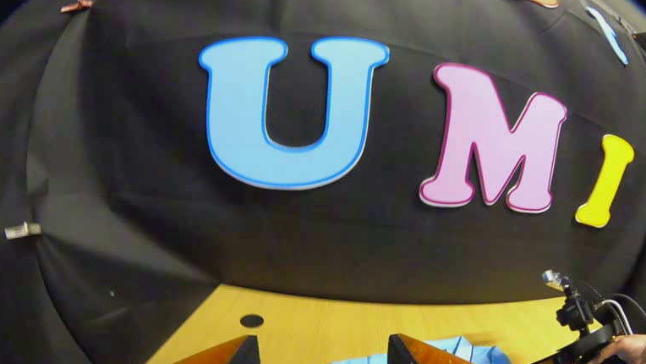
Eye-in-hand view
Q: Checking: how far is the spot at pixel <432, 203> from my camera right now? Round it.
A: The camera is 48 cm from the spot at pixel <432, 203>.
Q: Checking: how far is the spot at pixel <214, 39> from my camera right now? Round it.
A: The camera is 41 cm from the spot at pixel <214, 39>.
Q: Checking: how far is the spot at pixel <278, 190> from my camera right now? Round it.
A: The camera is 48 cm from the spot at pixel <278, 190>.
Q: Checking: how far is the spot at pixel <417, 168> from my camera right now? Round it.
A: The camera is 47 cm from the spot at pixel <417, 168>.
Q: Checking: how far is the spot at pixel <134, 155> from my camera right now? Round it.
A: The camera is 46 cm from the spot at pixel <134, 155>.
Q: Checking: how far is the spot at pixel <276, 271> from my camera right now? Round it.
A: The camera is 58 cm from the spot at pixel <276, 271>.
